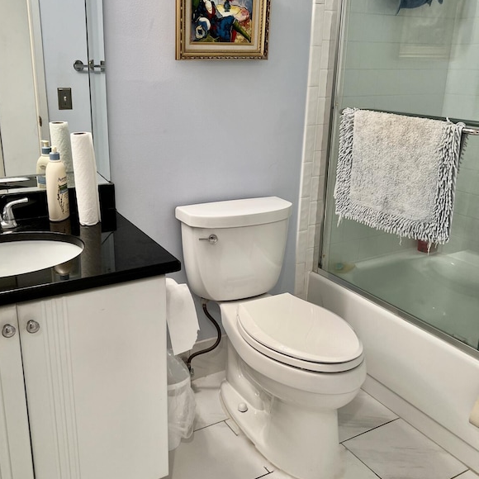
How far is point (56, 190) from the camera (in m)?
1.610
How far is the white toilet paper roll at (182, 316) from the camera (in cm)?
163.5
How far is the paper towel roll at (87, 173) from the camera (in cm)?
160.7
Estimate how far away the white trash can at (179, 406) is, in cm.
182.1
